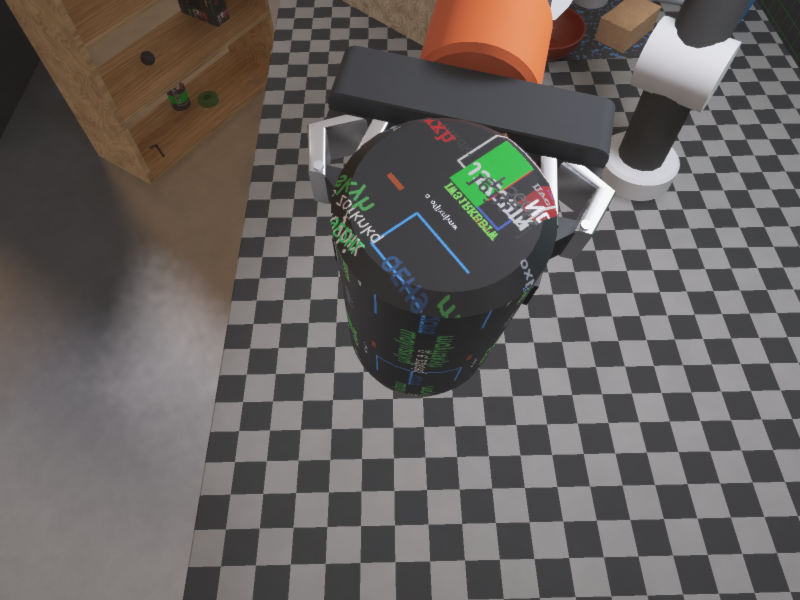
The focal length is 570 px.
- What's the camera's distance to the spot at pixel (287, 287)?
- Approximately 651 mm.
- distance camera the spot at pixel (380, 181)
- Approximately 180 mm.
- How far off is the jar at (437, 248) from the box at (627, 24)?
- Approximately 856 mm.
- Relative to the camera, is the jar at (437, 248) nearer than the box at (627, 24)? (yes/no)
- Yes.
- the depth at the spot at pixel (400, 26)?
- Approximately 900 mm.
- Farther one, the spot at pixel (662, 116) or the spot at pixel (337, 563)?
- The spot at pixel (662, 116).
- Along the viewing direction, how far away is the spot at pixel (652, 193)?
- Approximately 703 mm.
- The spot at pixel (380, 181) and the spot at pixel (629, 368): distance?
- Approximately 494 mm.
